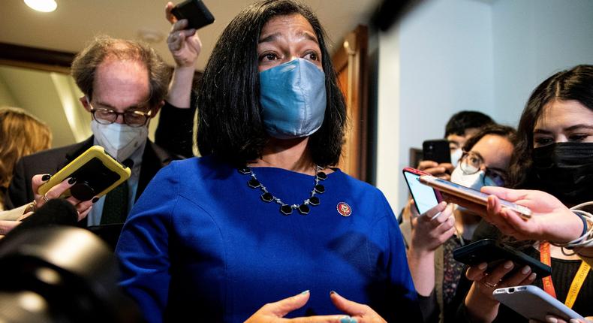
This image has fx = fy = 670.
Looking through the camera, the black smartphone at pixel 498,256 is about 93 centimeters away.
The silver smartphone at pixel 534,303 lies at roughly 90 centimeters from the camera.
The picture puts the yellow phone case at a depth of 100 centimeters.
